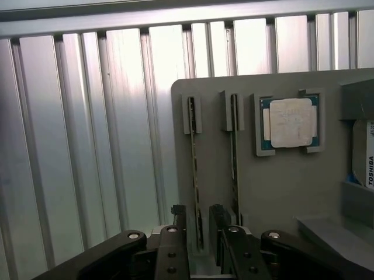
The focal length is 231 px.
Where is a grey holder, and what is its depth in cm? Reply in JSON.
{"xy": [292, 192], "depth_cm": 22.4}
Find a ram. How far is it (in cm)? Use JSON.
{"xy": [193, 157], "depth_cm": 20.1}
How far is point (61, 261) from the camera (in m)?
0.23
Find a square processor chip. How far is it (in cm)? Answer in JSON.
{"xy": [289, 122], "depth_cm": 20.5}
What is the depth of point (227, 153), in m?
0.22
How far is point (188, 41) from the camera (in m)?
0.22
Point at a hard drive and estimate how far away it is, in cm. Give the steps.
Pixel: (366, 157)
Edges: (363, 120), (363, 185)
Apparent span = 185 − 120 = 65 px
Physical span ≈ 5.8 cm
Distance from the camera = focal length × physical span / apparent span = 231 × 5.8 / 65 = 20.6 cm
